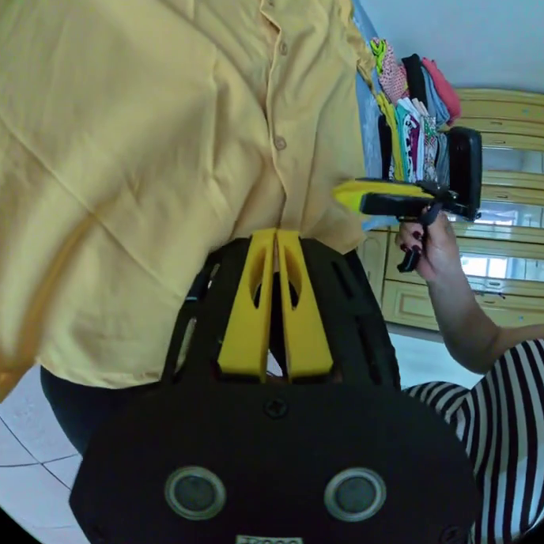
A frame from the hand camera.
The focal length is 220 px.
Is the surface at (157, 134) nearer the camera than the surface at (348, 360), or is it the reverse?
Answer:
surface at (348, 360)
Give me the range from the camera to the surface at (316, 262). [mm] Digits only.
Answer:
99
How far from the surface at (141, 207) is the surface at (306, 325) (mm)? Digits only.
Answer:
96
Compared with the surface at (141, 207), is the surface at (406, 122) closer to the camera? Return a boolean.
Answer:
False
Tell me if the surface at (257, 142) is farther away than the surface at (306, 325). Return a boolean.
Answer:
True
